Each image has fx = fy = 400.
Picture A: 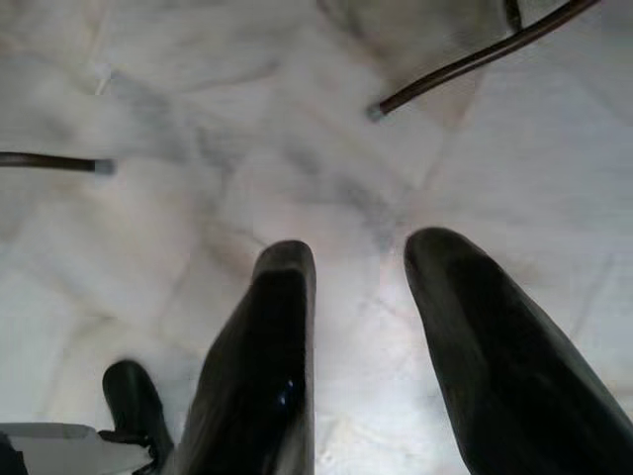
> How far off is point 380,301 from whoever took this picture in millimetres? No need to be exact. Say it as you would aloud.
Six hundred eighteen millimetres
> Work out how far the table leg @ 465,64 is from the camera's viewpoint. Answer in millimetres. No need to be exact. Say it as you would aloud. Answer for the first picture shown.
Six hundred twenty-seven millimetres
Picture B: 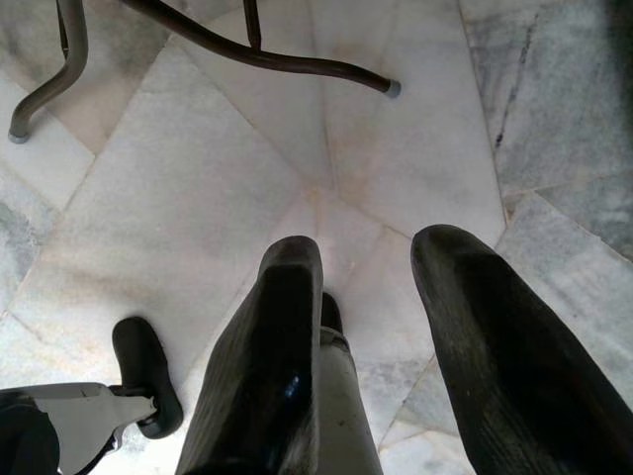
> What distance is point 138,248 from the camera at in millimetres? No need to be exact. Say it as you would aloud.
Six hundred forty-eight millimetres
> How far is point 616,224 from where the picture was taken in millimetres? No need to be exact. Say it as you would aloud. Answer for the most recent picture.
Six hundred thirty-four millimetres
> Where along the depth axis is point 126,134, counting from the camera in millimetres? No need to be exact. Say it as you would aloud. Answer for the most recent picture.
Six hundred fifty-nine millimetres
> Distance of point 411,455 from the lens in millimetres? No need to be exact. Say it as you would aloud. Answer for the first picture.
Six hundred two millimetres
